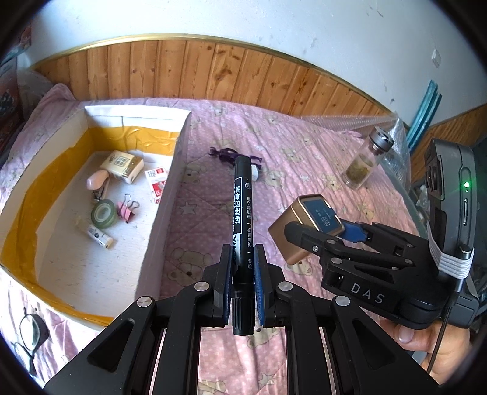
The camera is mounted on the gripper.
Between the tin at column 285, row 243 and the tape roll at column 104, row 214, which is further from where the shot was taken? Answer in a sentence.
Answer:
Between the tin at column 285, row 243 and the tape roll at column 104, row 214, the one that lies farther from the camera is the tape roll.
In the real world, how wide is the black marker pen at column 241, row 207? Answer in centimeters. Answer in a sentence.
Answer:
The estimated width of the black marker pen at column 241, row 207 is 1.3 cm.
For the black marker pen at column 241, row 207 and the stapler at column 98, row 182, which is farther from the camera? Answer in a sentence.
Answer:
Measured from the camera, the farther of the black marker pen at column 241, row 207 and the stapler at column 98, row 182 is the stapler.
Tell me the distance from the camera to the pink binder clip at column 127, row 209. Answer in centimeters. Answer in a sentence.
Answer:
The z-distance from the camera to the pink binder clip at column 127, row 209 is 25.1 cm.
